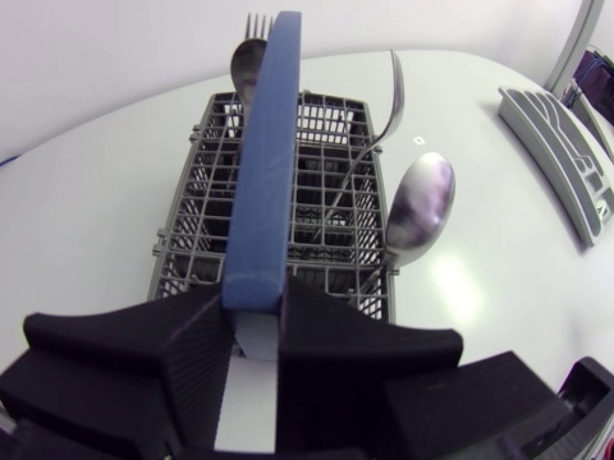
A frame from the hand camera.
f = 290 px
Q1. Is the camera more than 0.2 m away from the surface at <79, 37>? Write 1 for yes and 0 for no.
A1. 1

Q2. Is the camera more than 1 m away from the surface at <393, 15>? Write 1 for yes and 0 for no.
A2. 0

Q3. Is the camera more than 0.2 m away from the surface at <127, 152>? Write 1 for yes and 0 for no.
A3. 1

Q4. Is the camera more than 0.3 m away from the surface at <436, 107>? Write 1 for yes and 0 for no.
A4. 1

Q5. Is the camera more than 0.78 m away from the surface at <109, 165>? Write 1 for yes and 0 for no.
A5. 0

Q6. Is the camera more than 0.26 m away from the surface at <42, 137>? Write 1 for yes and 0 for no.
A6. 1

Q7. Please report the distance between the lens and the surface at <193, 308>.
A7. 0.068 m

